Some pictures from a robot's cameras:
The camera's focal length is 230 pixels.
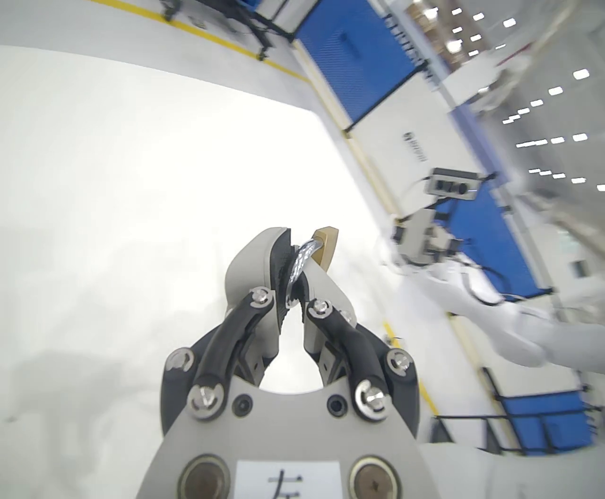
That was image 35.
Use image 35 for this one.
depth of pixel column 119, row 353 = 0.19 m.
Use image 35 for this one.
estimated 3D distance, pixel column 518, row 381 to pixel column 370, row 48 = 5.14 m.
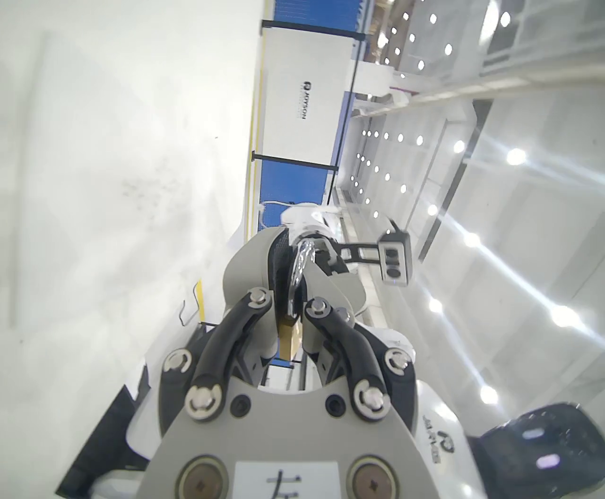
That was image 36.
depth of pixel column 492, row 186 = 6.76 m.
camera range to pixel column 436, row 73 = 7.47 m.
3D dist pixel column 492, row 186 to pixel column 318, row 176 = 6.86 m.
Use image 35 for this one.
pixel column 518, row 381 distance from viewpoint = 3.20 m.
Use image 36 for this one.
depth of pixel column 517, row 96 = 5.74 m.
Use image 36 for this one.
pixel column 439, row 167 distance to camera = 8.20 m.
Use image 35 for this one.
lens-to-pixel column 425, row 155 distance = 2.74 m.
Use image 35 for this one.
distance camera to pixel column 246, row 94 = 0.46 m.
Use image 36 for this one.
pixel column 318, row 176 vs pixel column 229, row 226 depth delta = 2.72 m.
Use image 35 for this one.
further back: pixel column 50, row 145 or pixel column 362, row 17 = Pixel column 362, row 17.
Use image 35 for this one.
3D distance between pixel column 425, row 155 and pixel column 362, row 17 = 1.74 m.
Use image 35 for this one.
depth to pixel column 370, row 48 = 2.51 m.
